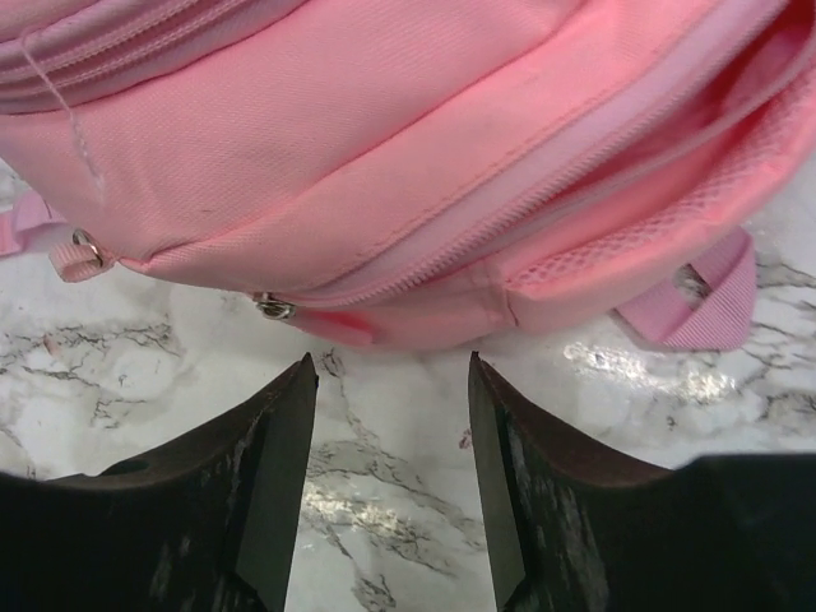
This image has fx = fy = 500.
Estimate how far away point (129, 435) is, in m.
0.24
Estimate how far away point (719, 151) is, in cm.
14.8
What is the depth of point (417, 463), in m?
0.21
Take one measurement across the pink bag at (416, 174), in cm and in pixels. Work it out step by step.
True span: about 20.2 cm
Edges: (21, 174), (791, 174)
Apparent span = 791 - 21 = 770 px
